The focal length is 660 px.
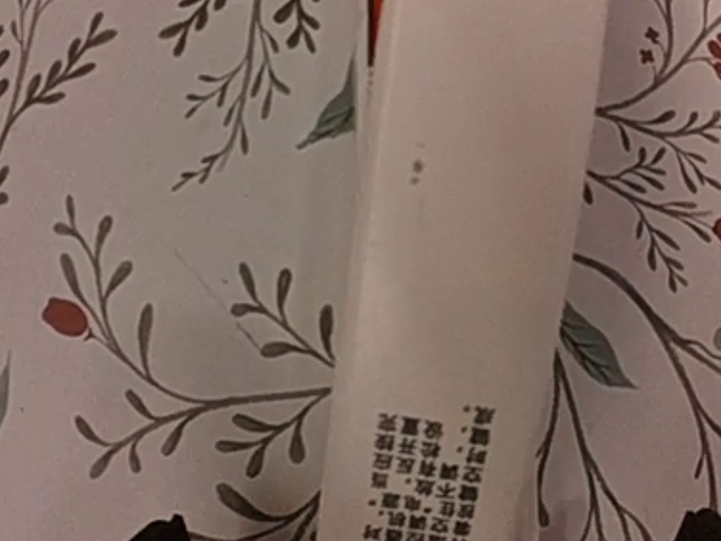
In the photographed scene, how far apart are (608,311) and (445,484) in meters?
0.07

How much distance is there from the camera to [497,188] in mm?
78

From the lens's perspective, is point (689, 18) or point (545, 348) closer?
point (545, 348)

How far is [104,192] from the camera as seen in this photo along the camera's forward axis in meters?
0.13

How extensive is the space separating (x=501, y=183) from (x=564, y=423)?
0.07m

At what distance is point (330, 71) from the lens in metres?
0.14

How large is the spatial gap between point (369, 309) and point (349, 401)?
0.01 metres

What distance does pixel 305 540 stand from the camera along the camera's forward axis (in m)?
0.12

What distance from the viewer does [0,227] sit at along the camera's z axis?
129 mm

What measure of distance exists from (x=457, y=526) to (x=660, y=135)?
0.10 m

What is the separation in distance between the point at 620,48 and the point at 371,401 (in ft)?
0.35

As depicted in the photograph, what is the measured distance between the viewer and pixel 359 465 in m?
0.09

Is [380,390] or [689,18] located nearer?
[380,390]

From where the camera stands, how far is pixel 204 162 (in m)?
0.13

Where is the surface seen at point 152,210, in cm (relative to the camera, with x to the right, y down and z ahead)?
(-4.3, -1.2, 13.0)

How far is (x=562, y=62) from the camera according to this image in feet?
0.25

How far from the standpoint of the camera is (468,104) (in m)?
0.08

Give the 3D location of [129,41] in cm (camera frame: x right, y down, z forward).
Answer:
(-5.3, -5.0, 13.5)

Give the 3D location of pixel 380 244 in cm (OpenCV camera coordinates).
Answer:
(0.3, -0.3, 8.2)

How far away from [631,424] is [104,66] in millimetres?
139
